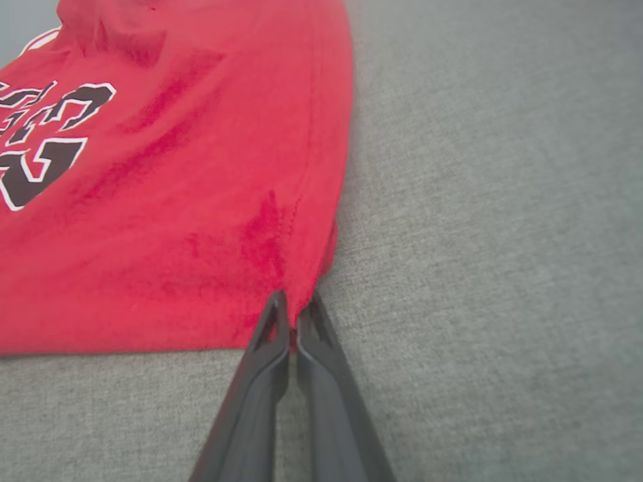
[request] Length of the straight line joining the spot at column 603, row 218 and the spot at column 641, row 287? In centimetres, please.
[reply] 1.9 centimeters.
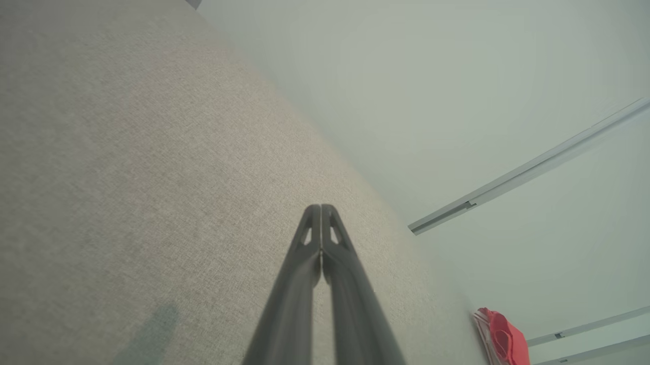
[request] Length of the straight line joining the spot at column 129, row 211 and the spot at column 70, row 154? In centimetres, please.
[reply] 4.7 centimeters.
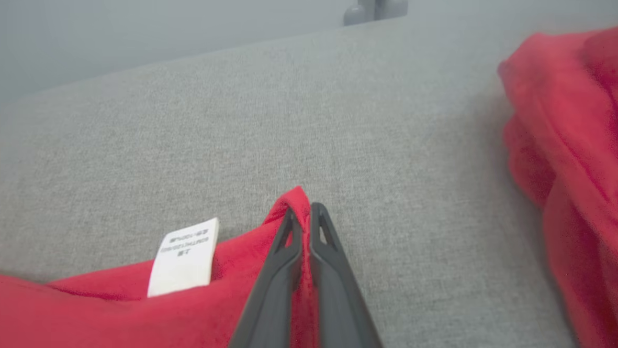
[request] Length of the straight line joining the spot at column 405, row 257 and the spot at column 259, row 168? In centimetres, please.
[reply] 9.5 centimeters.
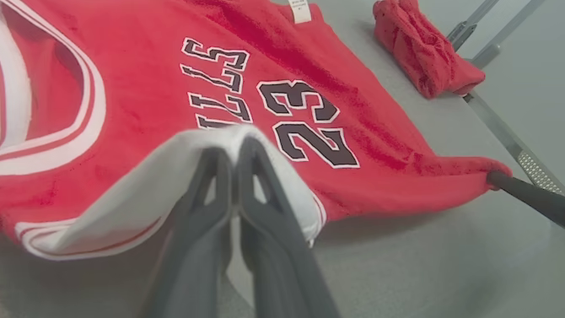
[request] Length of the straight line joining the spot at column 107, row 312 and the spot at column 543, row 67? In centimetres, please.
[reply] 141.7 centimeters.
